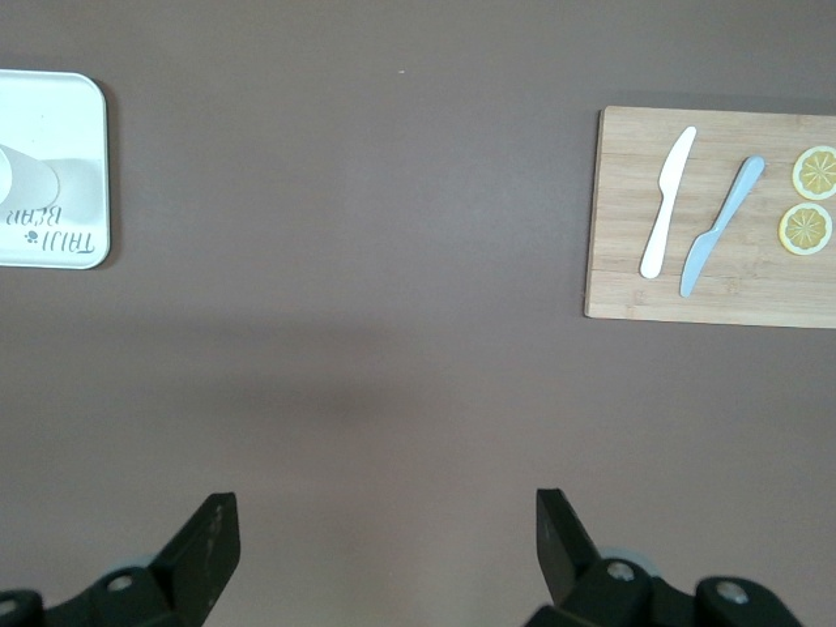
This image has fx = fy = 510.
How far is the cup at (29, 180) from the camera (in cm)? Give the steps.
Actual size ≈ 6.1 cm
Opposite edges: (29, 156), (29, 209)
Size in the image = 209 - 156 = 53 px
Distance = focal length · actual size / size in the image = 510 · 6.1 / 53 = 58.7 cm
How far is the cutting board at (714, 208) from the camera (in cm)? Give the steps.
Actual size ≈ 23.7 cm
Opposite edges: (710, 321), (719, 111)
Size in the image = √((719 - 710)² + (321 - 111)²) = 210 px
Distance = focal length · actual size / size in the image = 510 · 23.7 / 210 = 57.6 cm
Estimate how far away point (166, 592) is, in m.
0.109
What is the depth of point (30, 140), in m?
0.582
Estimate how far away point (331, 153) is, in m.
0.582
